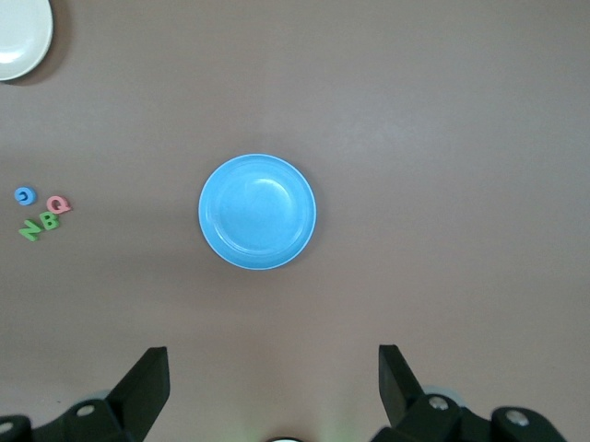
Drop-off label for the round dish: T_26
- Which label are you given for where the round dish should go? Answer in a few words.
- The label is T_26.
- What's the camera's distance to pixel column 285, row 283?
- Around 64.4 centimeters.
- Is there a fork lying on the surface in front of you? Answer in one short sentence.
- No, there is no fork on the surface.
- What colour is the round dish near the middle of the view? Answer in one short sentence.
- The round dish near the middle is blue.
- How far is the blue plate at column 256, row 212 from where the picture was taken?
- I'd estimate 62.0 centimeters.
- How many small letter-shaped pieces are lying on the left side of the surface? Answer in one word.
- Four
